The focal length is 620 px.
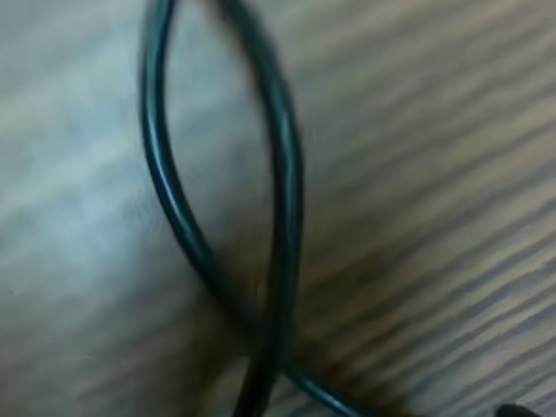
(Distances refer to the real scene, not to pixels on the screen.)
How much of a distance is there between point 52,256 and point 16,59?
4.3 centimetres

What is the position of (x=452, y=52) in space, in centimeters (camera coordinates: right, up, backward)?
(3.6, 3.3, -13.6)

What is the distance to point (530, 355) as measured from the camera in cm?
13.7

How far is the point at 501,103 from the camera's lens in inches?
5.39

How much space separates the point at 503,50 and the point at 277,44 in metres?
0.05

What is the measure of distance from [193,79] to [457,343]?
0.08m

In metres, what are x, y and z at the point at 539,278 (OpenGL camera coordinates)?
(0.054, -0.015, -0.138)

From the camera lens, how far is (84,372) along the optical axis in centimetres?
12.7

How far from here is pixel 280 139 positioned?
0.13m

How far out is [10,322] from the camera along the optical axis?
126 mm

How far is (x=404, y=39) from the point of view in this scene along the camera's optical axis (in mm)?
135

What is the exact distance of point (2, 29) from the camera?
12.6 cm

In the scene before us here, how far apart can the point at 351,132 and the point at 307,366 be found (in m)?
0.05

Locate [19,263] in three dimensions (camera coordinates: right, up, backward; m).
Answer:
(-0.055, -0.012, -0.126)

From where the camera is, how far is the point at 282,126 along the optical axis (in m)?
0.13

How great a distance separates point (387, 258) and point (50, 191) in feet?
0.24

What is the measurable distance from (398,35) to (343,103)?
0.02 m

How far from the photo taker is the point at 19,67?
0.13m
